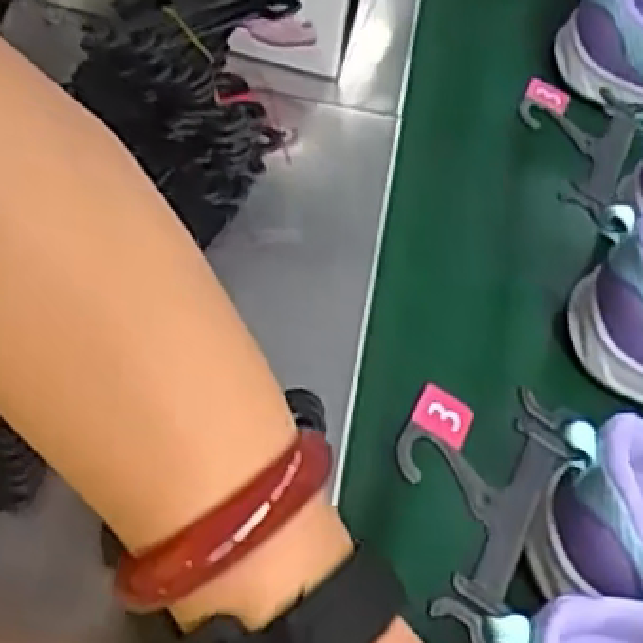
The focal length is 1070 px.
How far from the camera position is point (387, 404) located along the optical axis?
2.421 feet

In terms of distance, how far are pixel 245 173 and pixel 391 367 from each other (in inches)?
9.50

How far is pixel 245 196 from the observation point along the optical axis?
22.09 inches

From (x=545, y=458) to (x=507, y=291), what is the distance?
23.7cm

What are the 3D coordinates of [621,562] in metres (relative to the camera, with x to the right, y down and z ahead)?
(0.120, 0.096, 0.435)

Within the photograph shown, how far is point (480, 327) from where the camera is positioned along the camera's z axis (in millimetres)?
673

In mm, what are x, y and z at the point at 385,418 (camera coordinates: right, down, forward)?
(44, 65, 742)

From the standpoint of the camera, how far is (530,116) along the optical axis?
0.539 m

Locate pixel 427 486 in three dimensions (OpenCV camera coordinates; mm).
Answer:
(72, 110, 730)

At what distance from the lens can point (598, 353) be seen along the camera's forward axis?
543mm

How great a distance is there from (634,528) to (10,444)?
0.251 meters

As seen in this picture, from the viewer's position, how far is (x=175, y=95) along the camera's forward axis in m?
0.506

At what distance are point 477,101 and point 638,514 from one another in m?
0.371

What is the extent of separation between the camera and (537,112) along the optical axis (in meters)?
0.545

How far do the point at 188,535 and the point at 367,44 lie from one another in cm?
52.5

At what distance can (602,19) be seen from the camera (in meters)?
0.636

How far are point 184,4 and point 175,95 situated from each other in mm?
57

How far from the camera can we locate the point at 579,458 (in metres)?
0.431
